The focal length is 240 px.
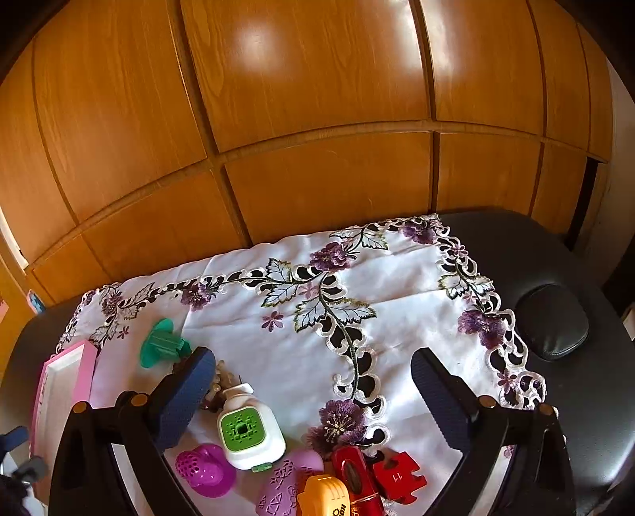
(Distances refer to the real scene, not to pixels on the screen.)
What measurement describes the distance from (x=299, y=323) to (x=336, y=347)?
0.055 meters

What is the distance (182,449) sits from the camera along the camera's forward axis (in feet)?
0.573

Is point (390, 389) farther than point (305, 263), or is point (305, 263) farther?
point (305, 263)

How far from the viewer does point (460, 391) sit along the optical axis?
0.068 meters

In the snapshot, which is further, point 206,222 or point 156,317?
point 206,222

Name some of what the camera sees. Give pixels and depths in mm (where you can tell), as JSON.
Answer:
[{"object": "orange toy", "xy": [324, 496]}, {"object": "white embroidered cloth", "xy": [397, 310], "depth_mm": 266}, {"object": "wooden panelled cabinet", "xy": [318, 119], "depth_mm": 329}]

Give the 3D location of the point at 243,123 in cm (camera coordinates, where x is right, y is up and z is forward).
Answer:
(-10.9, 24.1, 31.7)

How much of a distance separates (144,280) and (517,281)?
2.106ft

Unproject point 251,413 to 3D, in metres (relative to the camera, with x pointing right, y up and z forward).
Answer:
(-0.049, -0.109, 0.169)

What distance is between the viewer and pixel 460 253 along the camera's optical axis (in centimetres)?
31.2

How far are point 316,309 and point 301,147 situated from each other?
260 mm

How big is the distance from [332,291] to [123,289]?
43.4 centimetres

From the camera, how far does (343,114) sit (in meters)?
0.327

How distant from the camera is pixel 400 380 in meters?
0.205

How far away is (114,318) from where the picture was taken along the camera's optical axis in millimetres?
336

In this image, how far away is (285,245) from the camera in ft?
1.278

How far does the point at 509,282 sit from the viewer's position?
256 mm

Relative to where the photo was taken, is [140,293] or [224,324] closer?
[224,324]
